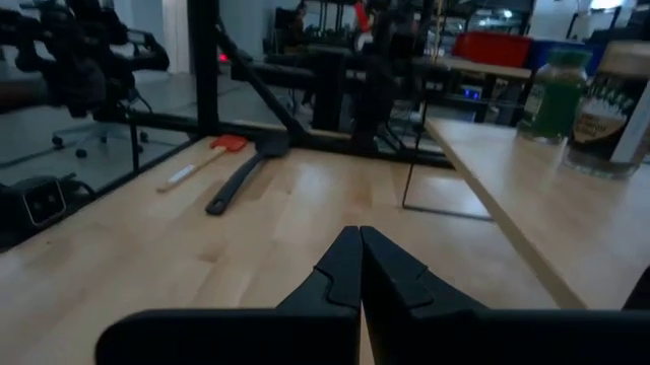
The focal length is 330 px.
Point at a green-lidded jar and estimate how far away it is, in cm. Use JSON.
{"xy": [544, 126], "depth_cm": 39.9}
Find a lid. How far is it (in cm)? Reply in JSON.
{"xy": [567, 57], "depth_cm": 37.0}
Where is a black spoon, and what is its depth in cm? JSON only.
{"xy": [271, 146], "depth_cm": 68.5}
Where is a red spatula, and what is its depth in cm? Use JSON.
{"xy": [229, 143], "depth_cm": 71.4}
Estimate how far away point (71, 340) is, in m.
0.251
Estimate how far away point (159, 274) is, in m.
0.329
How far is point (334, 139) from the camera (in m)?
0.787
